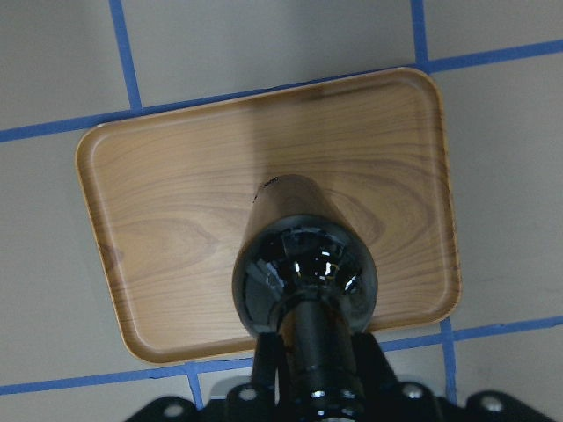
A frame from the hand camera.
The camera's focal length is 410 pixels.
- The point at column 121, row 273: more than 0.23 m from the lens or not?
Options: No | Yes
- Yes
- Need to know the nearer one: the point at column 294, row 295 or the point at column 372, row 39.
Options: the point at column 372, row 39 | the point at column 294, row 295
- the point at column 294, row 295
- How far off is the point at column 542, row 63 from whoever took this picture?
Options: 0.49 m | 1.03 m | 0.33 m | 0.71 m
- 0.33 m
- Estimate the real-world distance between the point at column 415, row 209 and the point at column 496, row 25.
Options: 0.16 m | 0.04 m | 0.08 m | 0.32 m
- 0.16 m
- What's the z-distance of the point at column 496, row 25 from the camera?
Options: 0.33 m | 0.67 m
- 0.33 m
- Estimate the distance from the camera to the point at column 415, row 209.
Options: 0.17 m | 0.35 m
- 0.35 m
- Camera-to-point at column 127, row 71 range?
Options: 0.34 m | 0.20 m | 0.58 m | 0.12 m
- 0.34 m
